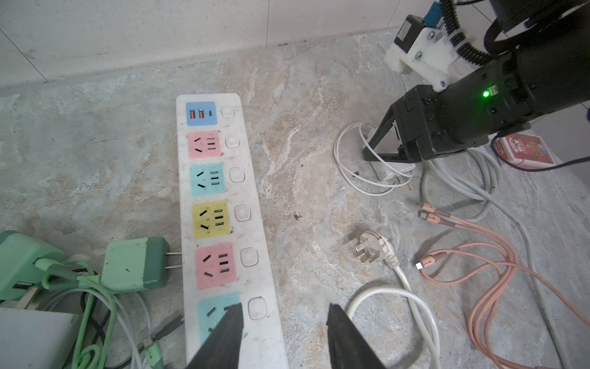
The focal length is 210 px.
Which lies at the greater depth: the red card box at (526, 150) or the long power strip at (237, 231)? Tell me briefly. I think the red card box.
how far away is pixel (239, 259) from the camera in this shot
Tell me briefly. Looks like 195 mm.
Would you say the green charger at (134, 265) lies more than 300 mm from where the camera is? no
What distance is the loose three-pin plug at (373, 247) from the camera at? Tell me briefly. Roughly 235 mm.
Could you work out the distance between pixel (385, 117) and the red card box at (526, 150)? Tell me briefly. My estimate is 307 mm.
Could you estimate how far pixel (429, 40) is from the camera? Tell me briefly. About 205 mm.
